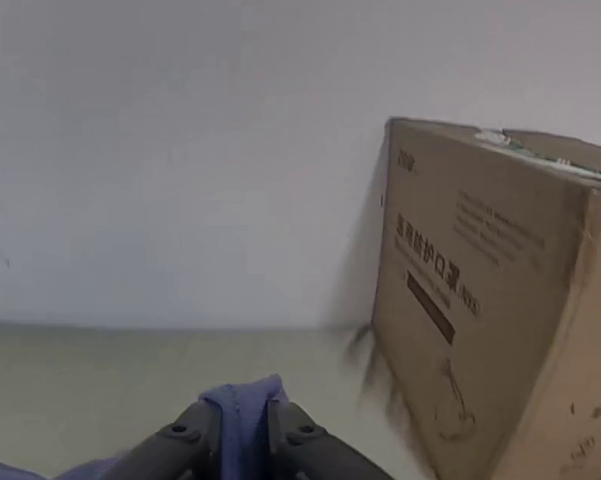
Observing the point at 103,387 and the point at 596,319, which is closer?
the point at 596,319

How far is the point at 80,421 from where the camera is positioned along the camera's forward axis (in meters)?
0.66

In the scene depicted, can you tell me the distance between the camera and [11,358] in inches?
31.30

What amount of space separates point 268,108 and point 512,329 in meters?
0.64

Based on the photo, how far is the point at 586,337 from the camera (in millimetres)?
415

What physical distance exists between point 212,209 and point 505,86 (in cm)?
74.4

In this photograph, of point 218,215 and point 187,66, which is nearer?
point 187,66

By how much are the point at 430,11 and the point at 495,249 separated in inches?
23.42

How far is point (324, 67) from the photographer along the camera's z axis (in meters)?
0.86

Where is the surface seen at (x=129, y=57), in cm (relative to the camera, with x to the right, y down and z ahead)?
(-34.8, -38.2, 79.8)

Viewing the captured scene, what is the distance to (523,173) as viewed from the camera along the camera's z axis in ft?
1.54

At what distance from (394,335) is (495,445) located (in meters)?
0.42

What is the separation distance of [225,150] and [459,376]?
0.63m

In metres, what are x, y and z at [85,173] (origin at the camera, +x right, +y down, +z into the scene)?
(-0.471, -0.146, 0.868)

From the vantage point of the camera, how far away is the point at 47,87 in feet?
2.59

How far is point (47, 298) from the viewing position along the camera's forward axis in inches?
37.54

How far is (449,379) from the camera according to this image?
648mm

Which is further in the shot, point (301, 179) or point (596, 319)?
point (301, 179)

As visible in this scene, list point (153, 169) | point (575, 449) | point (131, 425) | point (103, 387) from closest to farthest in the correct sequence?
point (575, 449) → point (131, 425) → point (103, 387) → point (153, 169)

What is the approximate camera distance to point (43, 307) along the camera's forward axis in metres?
0.96

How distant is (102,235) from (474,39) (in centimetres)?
96.5

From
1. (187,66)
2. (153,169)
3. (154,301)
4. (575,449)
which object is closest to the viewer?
(575,449)

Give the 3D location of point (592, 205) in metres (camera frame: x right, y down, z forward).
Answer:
(0.283, -0.031, 0.362)
